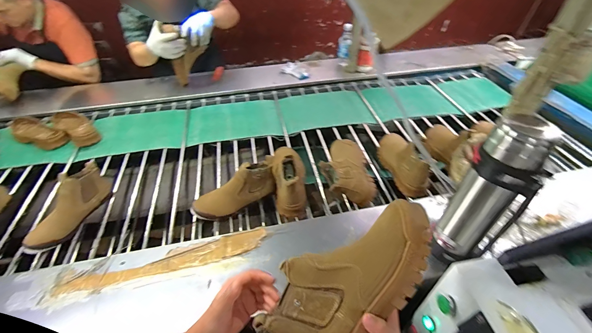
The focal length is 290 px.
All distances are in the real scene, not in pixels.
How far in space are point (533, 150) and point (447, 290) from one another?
0.332 m

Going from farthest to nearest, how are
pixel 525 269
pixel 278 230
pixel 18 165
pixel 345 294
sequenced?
pixel 18 165, pixel 278 230, pixel 525 269, pixel 345 294

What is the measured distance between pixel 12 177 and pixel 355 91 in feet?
4.643

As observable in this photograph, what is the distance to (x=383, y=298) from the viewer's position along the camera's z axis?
38.6 cm

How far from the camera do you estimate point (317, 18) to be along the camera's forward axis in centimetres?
257.6

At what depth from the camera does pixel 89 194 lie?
0.863 m

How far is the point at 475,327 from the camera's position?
1.792 ft

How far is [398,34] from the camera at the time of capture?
420 millimetres

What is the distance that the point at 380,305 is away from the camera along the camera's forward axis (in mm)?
385

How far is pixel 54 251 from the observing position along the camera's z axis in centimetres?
81.2

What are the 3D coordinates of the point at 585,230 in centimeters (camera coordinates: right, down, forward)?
(56.7, 12.5, 55.9)

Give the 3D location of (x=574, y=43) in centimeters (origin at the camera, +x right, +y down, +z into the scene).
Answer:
(50.2, -22.2, 51.5)

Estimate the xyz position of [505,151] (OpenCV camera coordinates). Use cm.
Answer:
(39.3, -2.8, 53.4)

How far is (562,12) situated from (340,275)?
0.618 m

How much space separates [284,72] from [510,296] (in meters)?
1.291

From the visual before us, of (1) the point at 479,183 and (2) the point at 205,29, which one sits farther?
(2) the point at 205,29

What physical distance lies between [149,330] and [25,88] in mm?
1266

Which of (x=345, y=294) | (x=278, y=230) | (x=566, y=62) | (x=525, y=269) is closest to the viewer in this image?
(x=345, y=294)

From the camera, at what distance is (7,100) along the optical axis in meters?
1.208

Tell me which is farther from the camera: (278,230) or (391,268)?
(278,230)

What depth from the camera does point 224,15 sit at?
52.95 inches

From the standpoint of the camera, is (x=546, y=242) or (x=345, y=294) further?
(x=546, y=242)

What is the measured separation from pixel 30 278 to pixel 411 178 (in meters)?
1.087
